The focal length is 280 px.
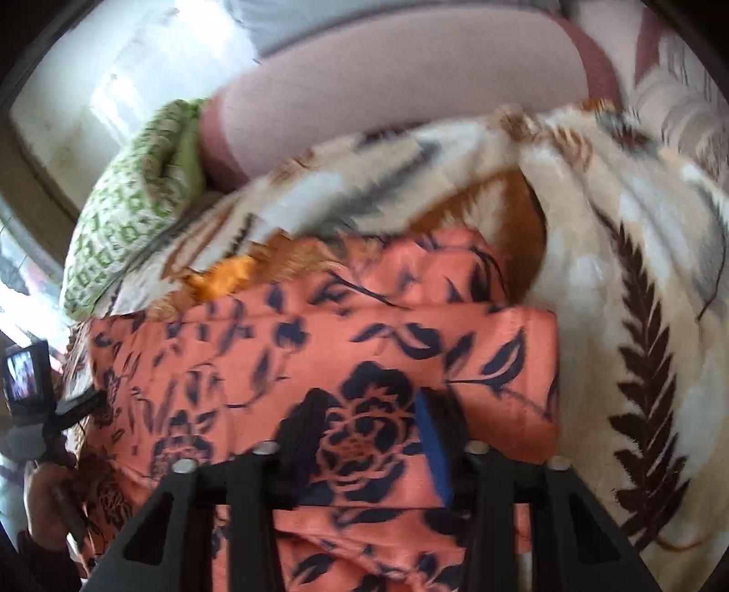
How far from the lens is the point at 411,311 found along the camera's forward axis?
13.4 centimetres

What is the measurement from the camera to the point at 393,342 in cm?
13.0

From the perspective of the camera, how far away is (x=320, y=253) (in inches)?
8.12

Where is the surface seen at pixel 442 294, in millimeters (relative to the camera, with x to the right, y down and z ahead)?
(36, -13, 133)

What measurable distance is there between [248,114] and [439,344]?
471mm

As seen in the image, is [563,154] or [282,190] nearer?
[563,154]

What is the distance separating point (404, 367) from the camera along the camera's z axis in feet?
0.400

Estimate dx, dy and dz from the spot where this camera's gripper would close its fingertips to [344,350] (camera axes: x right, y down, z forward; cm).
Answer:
(-1.4, -2.2, 0.9)

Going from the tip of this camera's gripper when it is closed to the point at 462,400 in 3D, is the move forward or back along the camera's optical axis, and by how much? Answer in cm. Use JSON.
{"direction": "back", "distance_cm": 2.4}

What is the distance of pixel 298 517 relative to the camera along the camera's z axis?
10.2 cm

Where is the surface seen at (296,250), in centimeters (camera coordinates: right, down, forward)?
(-5.9, -5.7, 21.6)

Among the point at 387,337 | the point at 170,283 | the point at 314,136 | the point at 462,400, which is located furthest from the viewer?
the point at 314,136

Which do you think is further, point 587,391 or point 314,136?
point 314,136

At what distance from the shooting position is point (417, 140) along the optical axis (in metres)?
0.287

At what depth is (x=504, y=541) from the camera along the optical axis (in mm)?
41

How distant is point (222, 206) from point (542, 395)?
1.540 ft

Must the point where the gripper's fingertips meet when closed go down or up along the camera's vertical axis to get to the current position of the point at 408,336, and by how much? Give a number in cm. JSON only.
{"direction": "up", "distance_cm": 2.9}

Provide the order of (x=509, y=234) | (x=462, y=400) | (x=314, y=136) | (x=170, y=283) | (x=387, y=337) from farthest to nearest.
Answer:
(x=314, y=136), (x=170, y=283), (x=509, y=234), (x=387, y=337), (x=462, y=400)

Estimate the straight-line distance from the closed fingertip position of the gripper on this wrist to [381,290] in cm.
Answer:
6.0

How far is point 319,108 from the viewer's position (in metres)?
0.328

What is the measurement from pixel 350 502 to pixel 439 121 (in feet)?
1.472

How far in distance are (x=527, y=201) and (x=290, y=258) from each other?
0.195 meters

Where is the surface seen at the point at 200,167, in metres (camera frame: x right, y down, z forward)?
(-0.315, -0.285, 0.391)

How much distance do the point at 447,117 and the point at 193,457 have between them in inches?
19.02

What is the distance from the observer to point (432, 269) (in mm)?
142

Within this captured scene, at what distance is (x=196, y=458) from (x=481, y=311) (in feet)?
0.594

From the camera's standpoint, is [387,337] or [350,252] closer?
[387,337]
